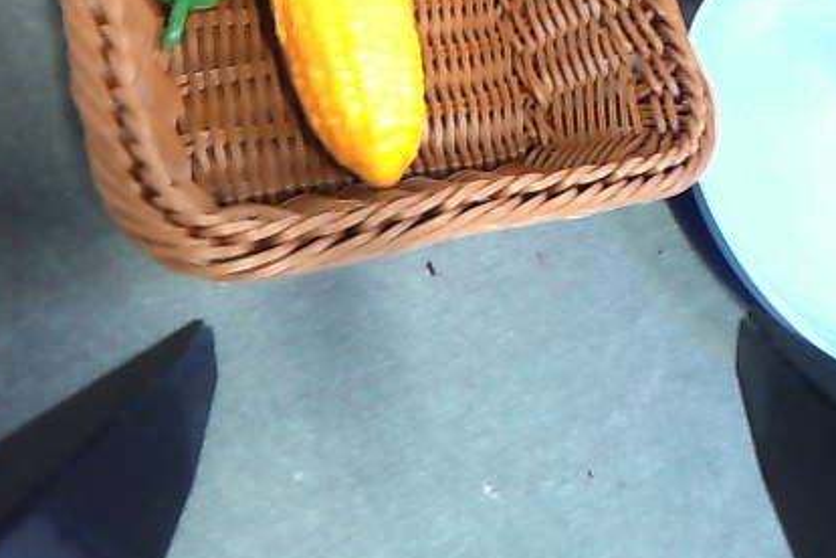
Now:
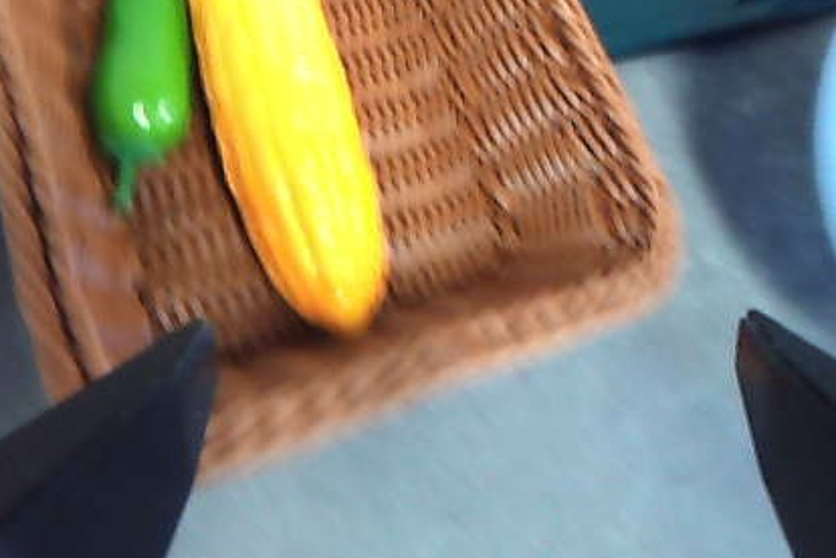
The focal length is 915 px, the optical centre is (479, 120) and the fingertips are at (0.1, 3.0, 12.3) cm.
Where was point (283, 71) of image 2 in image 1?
out of view
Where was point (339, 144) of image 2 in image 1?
out of view
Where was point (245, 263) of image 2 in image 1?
[283, 113]
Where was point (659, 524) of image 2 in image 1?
[664, 413]
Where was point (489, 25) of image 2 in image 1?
out of view
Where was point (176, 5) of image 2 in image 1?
out of view
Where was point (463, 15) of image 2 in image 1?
out of view
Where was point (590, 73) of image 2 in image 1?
out of view
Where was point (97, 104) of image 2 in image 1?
out of view
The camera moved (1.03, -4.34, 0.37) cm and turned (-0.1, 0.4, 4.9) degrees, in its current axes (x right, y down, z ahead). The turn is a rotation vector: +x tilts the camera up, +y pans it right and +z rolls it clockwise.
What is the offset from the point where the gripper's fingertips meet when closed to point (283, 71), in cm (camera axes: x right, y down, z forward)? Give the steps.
In image 1: out of view, so can't triangulate
Estimated depth ~ 28.7 cm
Right of the camera = (x - centre x) * depth / focal length = (283 - 479) * 28.7 / 915 = -6.1 cm
Down from the camera = (y - centre y) * depth / focal length = (71 - 120) * 28.7 / 915 = -1.5 cm
From the fingertips = (right, down, depth) - fingertips = (-6.1, -1.5, 28.7) - (0.1, 3.0, 12.3) = (-6.2, -4.5, 16.4) cm
If I closed now, would that point be between the fingertips? no
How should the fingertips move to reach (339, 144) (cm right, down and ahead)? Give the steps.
In image 1: out of view, so can't triangulate
Estimated depth ~ 28.8 cm
Right of the camera = (x - centre x) * depth / focal length = (339 - 479) * 28.8 / 915 = -4.4 cm
Down from the camera = (y - centre y) * depth / focal length = (144 - 120) * 28.8 / 915 = 0.8 cm
From the fingertips = (right, down, depth) - fingertips = (-4.4, 0.8, 28.8) - (0.1, 3.0, 12.3) = (-4.5, -2.2, 16.5) cm
If I closed now, would that point be between the fingertips? no
